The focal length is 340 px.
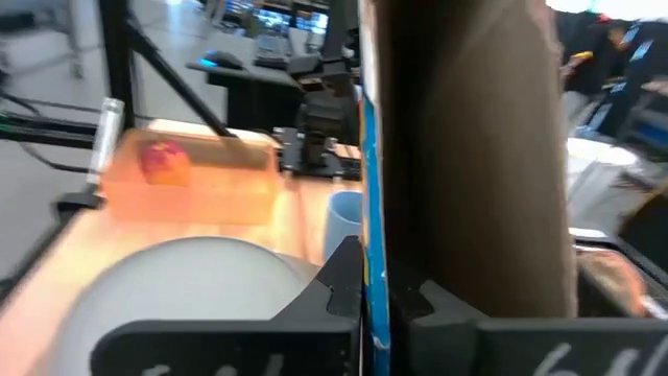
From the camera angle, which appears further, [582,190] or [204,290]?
[582,190]

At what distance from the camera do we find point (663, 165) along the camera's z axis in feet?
10.947

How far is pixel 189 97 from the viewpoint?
0.603 m

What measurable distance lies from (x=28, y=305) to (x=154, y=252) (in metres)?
0.129

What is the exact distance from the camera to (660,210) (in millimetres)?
1911

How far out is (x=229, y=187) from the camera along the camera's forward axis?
61.1 cm

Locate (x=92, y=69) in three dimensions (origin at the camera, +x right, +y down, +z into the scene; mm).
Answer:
(-2082, -1049, 2923)

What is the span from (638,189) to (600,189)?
4.044ft

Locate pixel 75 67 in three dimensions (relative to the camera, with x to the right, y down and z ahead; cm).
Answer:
(-220.1, -105.4, 288.8)

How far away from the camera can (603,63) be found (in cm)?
362.2

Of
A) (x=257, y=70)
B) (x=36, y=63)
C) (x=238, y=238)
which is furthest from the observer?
(x=36, y=63)

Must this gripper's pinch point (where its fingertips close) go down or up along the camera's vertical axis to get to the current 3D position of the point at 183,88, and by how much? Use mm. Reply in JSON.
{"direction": "up", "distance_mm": 197}

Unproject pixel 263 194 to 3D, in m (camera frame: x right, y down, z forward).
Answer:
(-0.107, 0.007, 0.530)

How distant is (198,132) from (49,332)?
0.429 metres

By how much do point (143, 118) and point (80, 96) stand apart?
2458 mm

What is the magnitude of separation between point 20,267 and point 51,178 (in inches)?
8.31

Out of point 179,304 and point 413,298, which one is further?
point 179,304

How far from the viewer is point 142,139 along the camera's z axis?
568 millimetres

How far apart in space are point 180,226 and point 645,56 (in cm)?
474.8

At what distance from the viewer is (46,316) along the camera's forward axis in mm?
347

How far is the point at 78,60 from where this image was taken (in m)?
3.040

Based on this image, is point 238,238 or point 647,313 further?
point 238,238

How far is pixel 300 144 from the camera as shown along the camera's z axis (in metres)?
0.767

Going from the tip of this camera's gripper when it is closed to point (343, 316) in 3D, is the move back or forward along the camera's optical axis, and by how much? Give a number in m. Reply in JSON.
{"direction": "back", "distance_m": 0.050}

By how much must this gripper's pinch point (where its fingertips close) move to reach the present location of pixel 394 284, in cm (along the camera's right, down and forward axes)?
(0.3, 0.1, -3.7)

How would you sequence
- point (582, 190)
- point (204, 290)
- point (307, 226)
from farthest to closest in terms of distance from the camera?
point (582, 190)
point (307, 226)
point (204, 290)

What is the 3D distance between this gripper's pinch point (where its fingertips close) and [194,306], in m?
0.344
